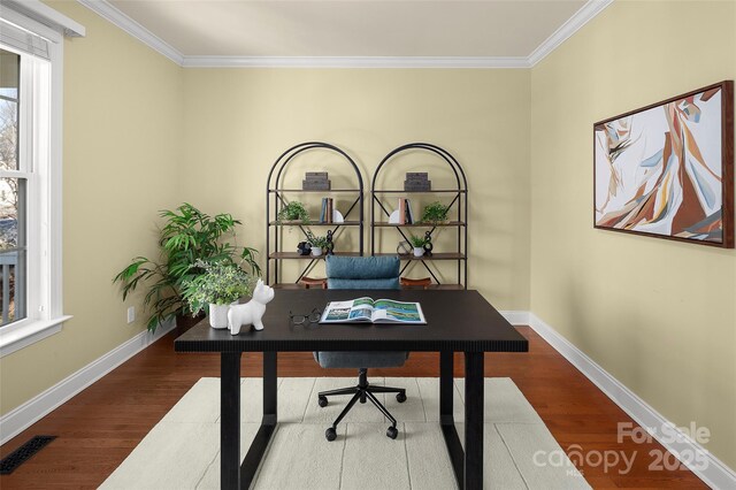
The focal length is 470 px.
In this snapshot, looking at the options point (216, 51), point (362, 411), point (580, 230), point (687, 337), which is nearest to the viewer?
point (687, 337)

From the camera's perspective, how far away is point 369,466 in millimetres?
2172

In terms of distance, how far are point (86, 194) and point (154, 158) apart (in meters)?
1.01

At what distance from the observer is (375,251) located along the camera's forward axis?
4.57 m

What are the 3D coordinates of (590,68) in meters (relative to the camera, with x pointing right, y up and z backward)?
(1.55, 1.23, -3.28)

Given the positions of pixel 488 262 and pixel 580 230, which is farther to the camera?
pixel 488 262

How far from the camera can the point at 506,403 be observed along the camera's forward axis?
9.36 feet

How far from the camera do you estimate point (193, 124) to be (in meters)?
4.55

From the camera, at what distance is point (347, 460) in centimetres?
222

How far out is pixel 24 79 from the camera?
8.76ft

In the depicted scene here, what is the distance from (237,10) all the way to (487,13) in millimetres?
1797

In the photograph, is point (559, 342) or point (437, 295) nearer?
point (437, 295)

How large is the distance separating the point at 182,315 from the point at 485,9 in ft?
11.2

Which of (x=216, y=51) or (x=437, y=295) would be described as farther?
(x=216, y=51)

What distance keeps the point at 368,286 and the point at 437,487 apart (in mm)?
1134

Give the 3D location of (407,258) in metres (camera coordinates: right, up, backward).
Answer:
(0.37, -0.12, -4.32)

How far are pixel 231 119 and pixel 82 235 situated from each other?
1937mm

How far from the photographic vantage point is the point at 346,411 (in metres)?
2.48

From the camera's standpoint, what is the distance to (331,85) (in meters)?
4.50

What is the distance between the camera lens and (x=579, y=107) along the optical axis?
3477mm

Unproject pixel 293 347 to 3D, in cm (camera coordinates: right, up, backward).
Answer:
(-27, -38, -172)

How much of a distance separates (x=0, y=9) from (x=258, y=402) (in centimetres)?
249

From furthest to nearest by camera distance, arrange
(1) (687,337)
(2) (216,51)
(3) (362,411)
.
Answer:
(2) (216,51) > (3) (362,411) > (1) (687,337)
